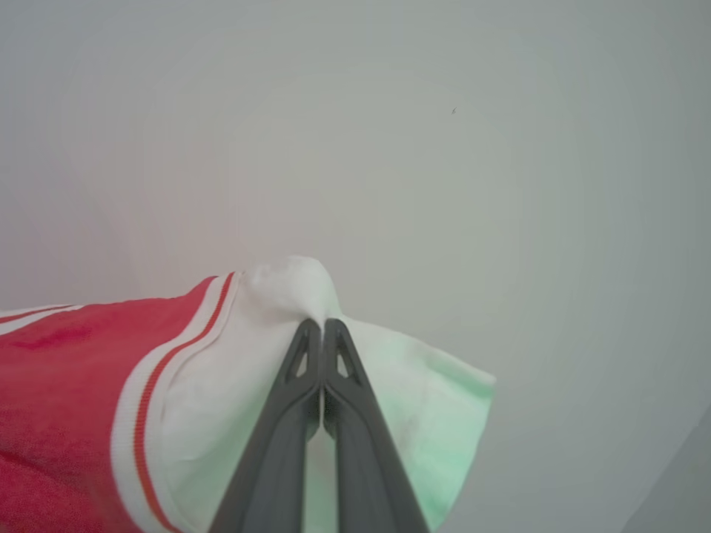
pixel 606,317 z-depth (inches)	9.1
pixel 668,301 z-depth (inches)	9.2
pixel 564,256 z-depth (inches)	9.2
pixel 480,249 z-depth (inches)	9.0
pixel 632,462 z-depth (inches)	9.9
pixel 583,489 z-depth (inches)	10.1
